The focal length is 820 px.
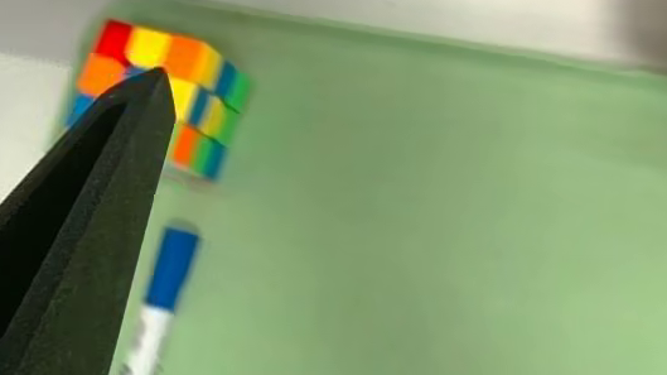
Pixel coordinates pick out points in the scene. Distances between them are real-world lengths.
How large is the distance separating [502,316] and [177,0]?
236 millimetres

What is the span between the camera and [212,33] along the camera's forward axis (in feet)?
1.429

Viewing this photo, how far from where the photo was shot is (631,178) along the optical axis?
0.368m

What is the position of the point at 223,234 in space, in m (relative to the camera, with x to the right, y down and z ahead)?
(-0.053, 0.022, 0.411)

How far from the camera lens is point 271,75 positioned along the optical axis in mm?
423

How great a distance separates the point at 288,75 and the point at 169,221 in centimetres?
9.4

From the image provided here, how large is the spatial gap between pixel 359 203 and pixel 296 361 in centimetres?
7.9

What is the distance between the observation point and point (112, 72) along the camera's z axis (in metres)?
0.377

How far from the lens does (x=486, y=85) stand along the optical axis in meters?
0.394

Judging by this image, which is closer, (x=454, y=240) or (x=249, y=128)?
(x=454, y=240)

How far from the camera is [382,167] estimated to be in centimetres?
39.9

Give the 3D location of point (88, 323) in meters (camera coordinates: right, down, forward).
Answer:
(-0.025, 0.014, 0.088)

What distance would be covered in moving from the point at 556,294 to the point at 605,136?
3.04 inches

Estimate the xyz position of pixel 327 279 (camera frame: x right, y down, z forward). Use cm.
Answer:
(-0.2, 4.3, 39.3)

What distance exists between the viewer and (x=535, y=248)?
0.372 metres

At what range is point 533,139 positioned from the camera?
1.256 feet

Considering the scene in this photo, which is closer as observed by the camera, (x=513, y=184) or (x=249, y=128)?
(x=513, y=184)

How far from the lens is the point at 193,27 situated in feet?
1.440

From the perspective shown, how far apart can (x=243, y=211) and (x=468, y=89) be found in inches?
4.95

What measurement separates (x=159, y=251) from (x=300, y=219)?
7.3cm

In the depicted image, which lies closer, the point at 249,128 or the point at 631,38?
the point at 631,38
